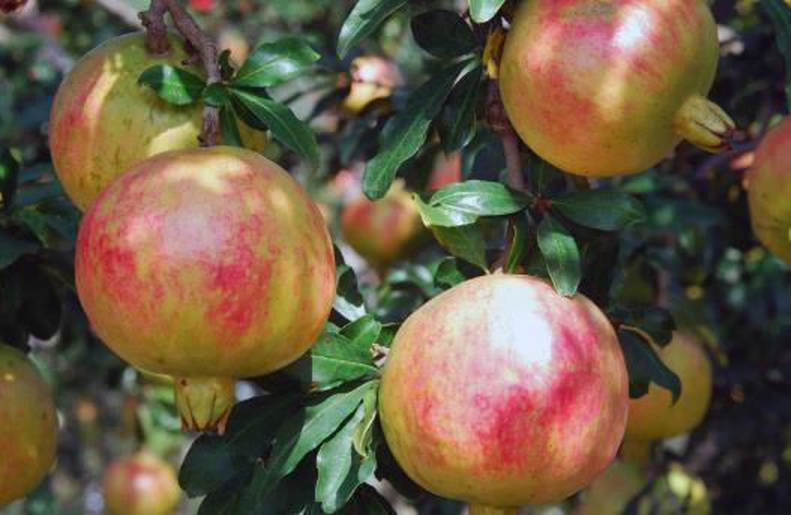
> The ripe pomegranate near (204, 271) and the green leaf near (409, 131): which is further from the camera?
The green leaf
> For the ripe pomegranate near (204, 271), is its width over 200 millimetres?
No
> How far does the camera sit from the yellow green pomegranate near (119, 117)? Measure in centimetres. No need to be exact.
68 centimetres
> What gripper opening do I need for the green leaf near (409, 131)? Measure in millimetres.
16 millimetres
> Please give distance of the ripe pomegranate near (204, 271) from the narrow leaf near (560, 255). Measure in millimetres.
145 millimetres
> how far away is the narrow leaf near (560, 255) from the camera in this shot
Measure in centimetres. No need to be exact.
68 centimetres
